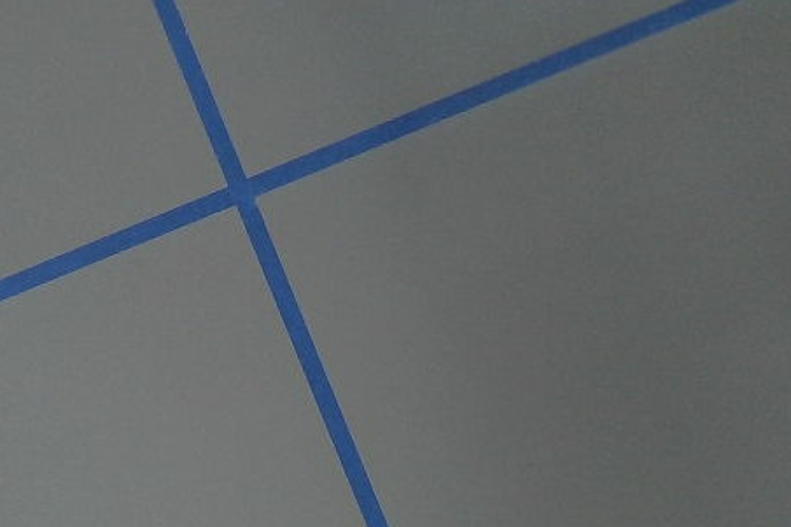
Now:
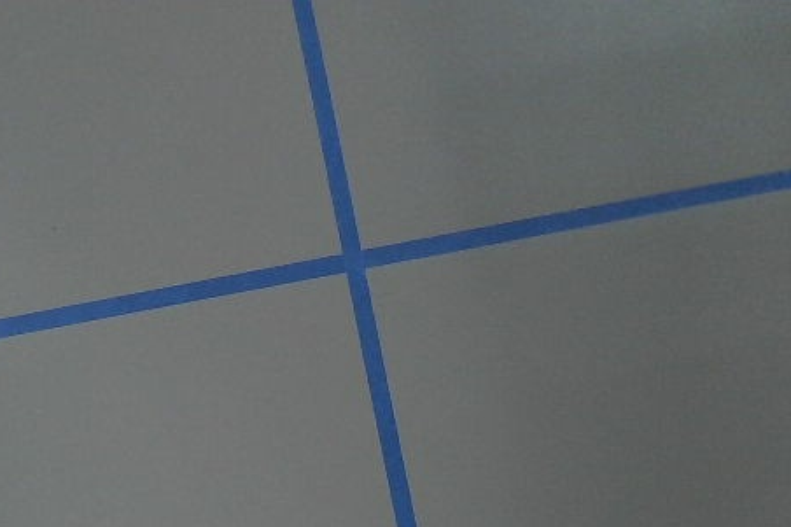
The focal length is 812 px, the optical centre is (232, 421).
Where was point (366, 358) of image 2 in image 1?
[273, 289]
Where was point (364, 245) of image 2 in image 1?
[249, 174]
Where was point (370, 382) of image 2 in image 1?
[282, 313]
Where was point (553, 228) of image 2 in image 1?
[438, 117]
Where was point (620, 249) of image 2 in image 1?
[509, 125]
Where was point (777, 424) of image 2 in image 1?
[697, 272]
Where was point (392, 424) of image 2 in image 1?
[313, 351]
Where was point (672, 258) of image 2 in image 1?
[563, 124]
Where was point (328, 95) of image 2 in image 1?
[180, 23]
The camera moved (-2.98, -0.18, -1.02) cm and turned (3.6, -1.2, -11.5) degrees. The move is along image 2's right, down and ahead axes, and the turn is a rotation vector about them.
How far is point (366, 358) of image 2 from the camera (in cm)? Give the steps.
In image 1: (273, 289)
Lens distortion: small
Corrected for the turn = (273, 289) rotated by (-3.6, 1.2, 11.5) degrees = (310, 353)
Shift in x = 310 - 366 = -56 px
Pixels from centre = 310 - 232 = 78 px
Depth = (focal length * move right - pixels from centre * move ahead) / shift = (812 * (-2.98) - 78 * (-1.02)) / (-56) = (-2419.76 - (-79.56)) / (-56) = -2340.2 / (-56) = 41.8 cm
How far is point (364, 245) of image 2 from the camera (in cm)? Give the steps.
In image 1: (249, 174)
Lens distortion: small
Corrected for the turn = (249, 174) rotated by (-3.6, 1.2, 11.5) degrees = (309, 238)
Shift in x = 309 - 364 = -55 px
Pixels from centre = 309 - 232 = 77 px
Depth = (focal length * move right - pixels from centre * move ahead) / shift = (812 * (-2.98) - 77 * (-1.02)) / (-55) = (-2419.76 - (-78.54)) / (-55) = -2341.22 / (-55) = 42.6 cm
